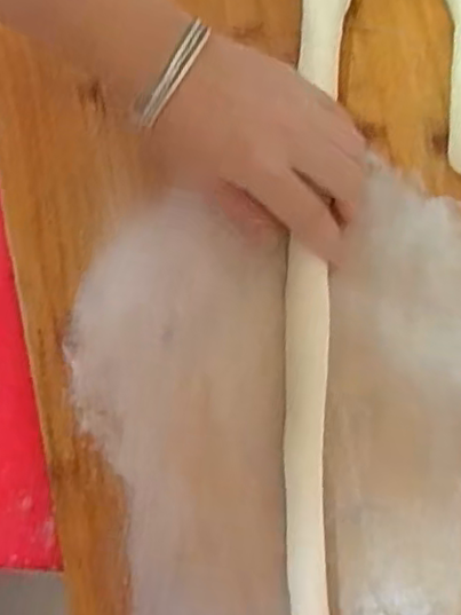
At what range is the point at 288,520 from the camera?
1.324 feet

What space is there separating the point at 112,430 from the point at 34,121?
0.598 feet

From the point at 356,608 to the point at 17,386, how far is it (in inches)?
8.82

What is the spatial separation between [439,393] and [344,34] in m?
0.213

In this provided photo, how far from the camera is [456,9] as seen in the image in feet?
1.400

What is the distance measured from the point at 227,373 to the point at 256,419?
0.029 m

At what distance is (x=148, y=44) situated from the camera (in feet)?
1.161

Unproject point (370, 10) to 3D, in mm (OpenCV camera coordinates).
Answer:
(81, -171, 442)

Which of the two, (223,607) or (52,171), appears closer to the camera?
(223,607)

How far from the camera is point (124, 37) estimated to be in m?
0.351

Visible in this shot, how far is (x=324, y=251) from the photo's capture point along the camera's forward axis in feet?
1.323

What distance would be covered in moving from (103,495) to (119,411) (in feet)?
0.147

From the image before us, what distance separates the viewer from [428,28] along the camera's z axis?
43.6 centimetres

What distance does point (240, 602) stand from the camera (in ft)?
1.307

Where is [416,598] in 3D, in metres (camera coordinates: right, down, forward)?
(0.098, 0.152, 0.401)

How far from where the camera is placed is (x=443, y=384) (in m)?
0.416

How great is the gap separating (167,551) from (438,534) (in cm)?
14.4

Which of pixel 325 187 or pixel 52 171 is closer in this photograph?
pixel 325 187

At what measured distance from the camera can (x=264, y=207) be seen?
38.8 centimetres

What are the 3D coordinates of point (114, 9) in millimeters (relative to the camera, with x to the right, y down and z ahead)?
(-51, -133, 346)
